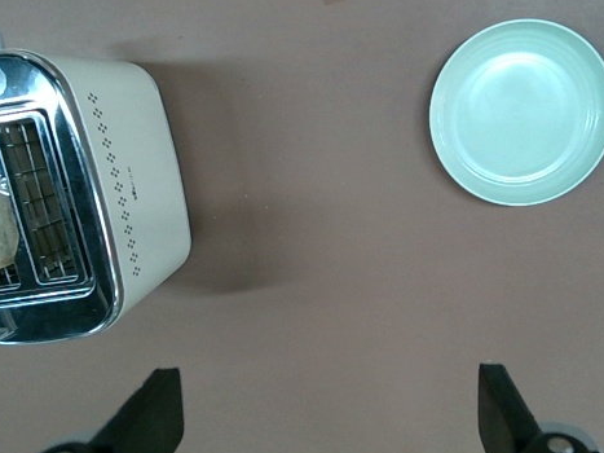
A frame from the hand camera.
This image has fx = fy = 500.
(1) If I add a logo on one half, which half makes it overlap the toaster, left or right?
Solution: left
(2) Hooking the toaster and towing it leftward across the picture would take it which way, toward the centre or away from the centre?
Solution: away from the centre
